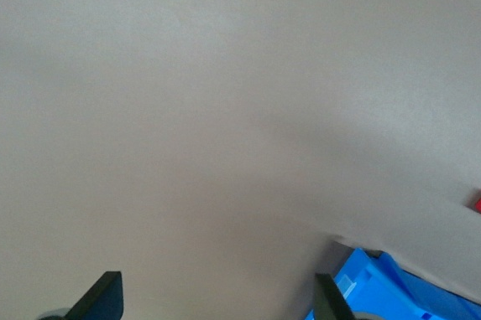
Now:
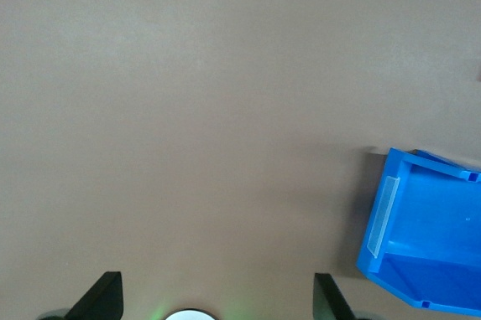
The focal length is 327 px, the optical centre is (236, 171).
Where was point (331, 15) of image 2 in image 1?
[342, 95]
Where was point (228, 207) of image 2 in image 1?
[176, 252]
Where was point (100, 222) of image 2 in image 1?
[32, 228]
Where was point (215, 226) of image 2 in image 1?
[156, 266]
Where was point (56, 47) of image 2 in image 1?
[27, 28]
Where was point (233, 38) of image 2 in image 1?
[231, 85]
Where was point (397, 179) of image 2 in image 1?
[353, 284]
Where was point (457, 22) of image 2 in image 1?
[463, 143]
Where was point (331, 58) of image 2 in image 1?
[327, 138]
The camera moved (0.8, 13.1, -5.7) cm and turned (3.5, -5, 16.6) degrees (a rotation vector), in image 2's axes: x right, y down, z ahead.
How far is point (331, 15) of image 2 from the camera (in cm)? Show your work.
Match in image 1: (342, 95)
Lens distortion: small
Without the rotation = (342, 95) rotated by (-3.5, 5, -16.6) degrees = (348, 82)
Shift in y = 82 − 15 = 67 px
Pixels from centre = 82 − 171 = -89 px
Depth = (focal length × move down − pixels from centre × move ahead) / shift = (327 × 13.1 − (-89) × (-5.7)) / 67 = (4283.7 − 507.3) / 67 = 3776.4 / 67 = 56.4 cm
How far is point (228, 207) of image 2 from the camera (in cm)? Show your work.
Match in image 1: (176, 252)
Lens distortion: small
Without the rotation = (176, 252) rotated by (-3.5, 5, -16.6) degrees = (233, 282)
Shift in y = 282 − 207 = 75 px
Pixels from centre = 282 − 171 = 111 px
Depth = (focal length × move down − pixels from centre × move ahead) / shift = (327 × 13.1 − 111 × (-5.7)) / 75 = (4283.7 − (-632.7)) / 75 = 4916.4 / 75 = 65.6 cm
